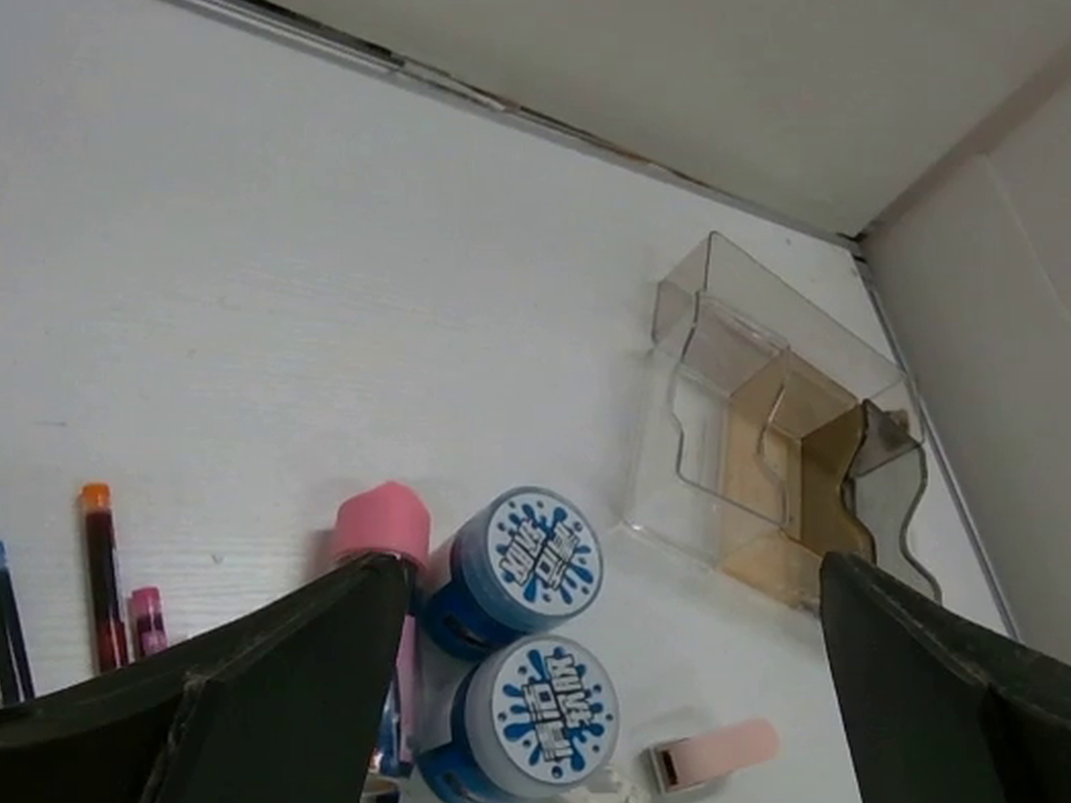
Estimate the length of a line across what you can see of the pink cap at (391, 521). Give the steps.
True span ≈ 4.0 cm
Opposite edges: (337, 519), (430, 524)
Span in the image = √((430 − 337)² + (524 − 519)²) = 93 px
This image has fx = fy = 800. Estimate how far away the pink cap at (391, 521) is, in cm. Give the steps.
Depth = focal length × true span / span in the image = 800 × 4.0 / 93 = 34.4 cm
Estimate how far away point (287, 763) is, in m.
0.10
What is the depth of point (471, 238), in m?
0.52
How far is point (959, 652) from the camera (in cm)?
9.2
